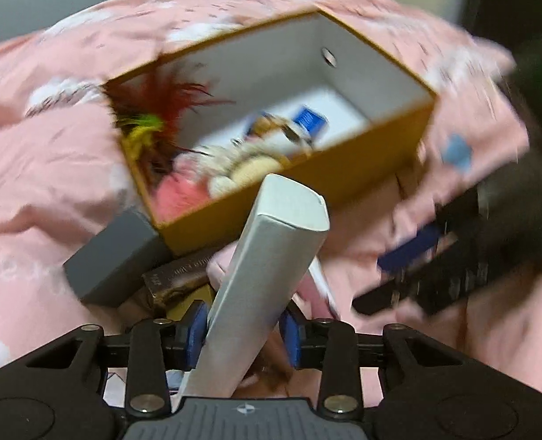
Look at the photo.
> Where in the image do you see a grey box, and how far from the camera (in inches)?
[115, 261], 8.4 inches
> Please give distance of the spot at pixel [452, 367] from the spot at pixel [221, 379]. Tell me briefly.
They're about 4.0 inches apart.
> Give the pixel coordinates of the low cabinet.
This image doesn't seem to have a low cabinet in it.
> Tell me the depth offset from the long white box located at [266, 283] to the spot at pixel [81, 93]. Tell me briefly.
by 14.2 inches
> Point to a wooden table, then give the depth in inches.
The camera can't see the wooden table from here.
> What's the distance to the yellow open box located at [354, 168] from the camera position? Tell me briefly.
About 12.4 inches.
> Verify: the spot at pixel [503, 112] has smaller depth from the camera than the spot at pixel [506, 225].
no
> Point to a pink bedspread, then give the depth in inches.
[1, 199], 8.4 inches
